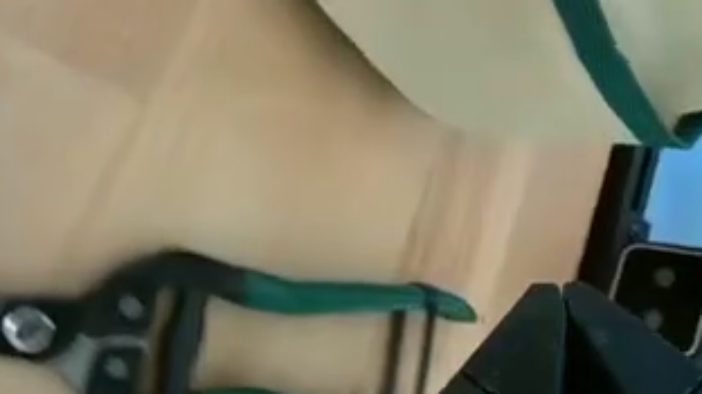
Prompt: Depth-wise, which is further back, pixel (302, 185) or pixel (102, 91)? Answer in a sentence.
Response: Between pixel (302, 185) and pixel (102, 91), the object deeper in the scene is pixel (302, 185).

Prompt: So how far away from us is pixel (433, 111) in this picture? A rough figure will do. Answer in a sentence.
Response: As far as I can tell, pixel (433, 111) is 22cm from the camera.

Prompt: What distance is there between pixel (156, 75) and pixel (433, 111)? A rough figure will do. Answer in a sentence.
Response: The real-world distance between pixel (156, 75) and pixel (433, 111) is approximately 8cm.

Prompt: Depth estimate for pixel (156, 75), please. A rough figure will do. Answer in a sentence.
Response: The depth of pixel (156, 75) is 21cm.

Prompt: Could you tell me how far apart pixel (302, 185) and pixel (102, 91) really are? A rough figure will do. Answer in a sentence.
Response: Measured in 3D, the distance from pixel (302, 185) to pixel (102, 91) is 6cm.

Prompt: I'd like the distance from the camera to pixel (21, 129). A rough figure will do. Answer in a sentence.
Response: The distance between the lens and pixel (21, 129) is 19cm.

